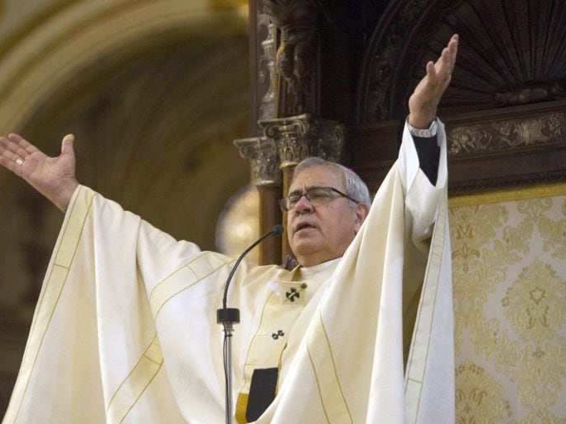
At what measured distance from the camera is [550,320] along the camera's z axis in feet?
36.3

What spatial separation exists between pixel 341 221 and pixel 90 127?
12239 mm

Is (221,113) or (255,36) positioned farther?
(221,113)

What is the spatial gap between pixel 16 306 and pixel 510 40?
9707 millimetres

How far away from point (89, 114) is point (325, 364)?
1343cm

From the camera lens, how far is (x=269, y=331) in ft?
30.0

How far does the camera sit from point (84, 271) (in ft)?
30.9

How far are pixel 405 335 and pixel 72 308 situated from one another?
4.77ft

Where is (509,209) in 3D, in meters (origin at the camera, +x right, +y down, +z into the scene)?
(1.01, -0.01, 11.47)

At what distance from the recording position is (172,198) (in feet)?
78.0

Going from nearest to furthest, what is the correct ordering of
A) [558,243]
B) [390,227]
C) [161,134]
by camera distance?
[390,227], [558,243], [161,134]

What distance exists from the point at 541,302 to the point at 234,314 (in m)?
3.68

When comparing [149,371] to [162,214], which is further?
[162,214]

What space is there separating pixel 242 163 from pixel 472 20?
12566mm

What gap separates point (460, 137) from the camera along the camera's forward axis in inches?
461

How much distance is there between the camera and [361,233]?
8180 millimetres

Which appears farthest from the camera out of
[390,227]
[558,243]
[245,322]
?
[558,243]

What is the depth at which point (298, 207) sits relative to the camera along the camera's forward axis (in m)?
9.35

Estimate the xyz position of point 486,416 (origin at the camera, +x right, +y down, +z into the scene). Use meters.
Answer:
(0.88, 0.89, 11.15)

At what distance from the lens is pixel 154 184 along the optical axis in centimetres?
2319

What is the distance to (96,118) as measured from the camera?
21.5 m

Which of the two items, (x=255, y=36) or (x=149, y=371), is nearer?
(x=149, y=371)

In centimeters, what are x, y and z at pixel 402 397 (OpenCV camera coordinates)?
(34, 53, 734)
